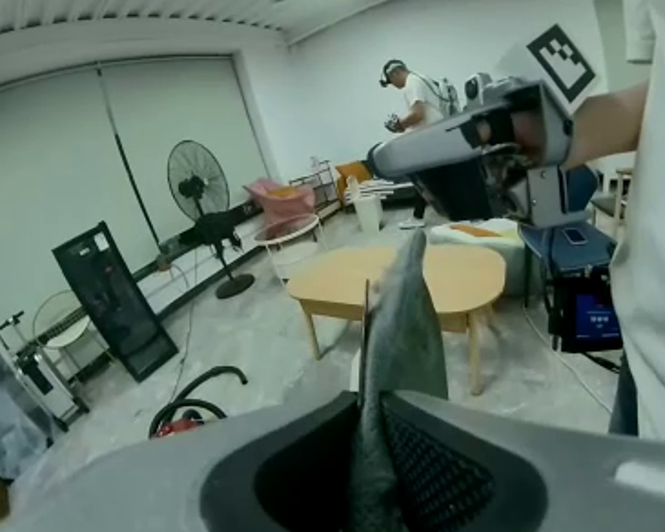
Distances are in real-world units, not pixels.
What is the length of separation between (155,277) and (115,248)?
1.117 m

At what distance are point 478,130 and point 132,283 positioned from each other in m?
2.141

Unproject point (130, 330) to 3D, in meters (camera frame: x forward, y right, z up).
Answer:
(1.690, -1.407, -0.453)

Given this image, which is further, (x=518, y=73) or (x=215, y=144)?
(x=215, y=144)

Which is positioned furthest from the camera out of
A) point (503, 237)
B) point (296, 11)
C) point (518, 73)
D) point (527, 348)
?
point (296, 11)

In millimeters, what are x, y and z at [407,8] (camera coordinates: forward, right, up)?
(2604, 872, 3316)

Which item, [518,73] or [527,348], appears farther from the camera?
[527,348]

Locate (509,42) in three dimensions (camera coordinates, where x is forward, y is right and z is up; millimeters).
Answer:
(2220, 1992, 2611)

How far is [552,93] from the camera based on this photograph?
12.8cm

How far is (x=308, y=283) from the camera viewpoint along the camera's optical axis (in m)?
1.334

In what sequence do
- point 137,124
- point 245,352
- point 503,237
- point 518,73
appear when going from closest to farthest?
point 518,73, point 503,237, point 245,352, point 137,124

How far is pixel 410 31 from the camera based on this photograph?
2.743 metres

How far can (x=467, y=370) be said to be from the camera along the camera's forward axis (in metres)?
1.118

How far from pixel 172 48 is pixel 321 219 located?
2873 millimetres

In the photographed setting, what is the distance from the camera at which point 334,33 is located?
10.595ft

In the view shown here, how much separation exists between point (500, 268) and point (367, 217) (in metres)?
2.107

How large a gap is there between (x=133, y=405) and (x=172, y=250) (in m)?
1.770

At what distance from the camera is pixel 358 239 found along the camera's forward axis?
2.928 m

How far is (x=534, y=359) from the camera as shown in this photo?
101.3cm

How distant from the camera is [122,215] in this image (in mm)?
2408

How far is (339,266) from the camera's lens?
1410 millimetres

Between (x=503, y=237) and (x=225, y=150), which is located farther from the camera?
(x=225, y=150)

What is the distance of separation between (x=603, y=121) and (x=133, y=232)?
10.754 ft
